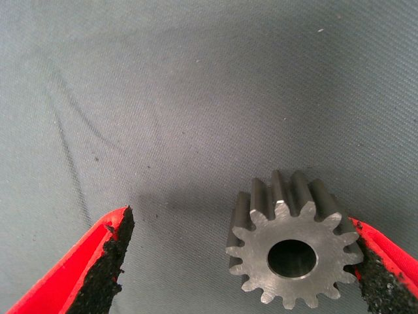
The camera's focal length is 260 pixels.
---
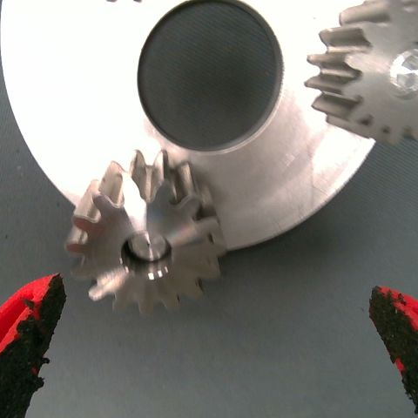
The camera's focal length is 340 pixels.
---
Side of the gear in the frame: left.
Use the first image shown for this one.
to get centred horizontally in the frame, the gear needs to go left.
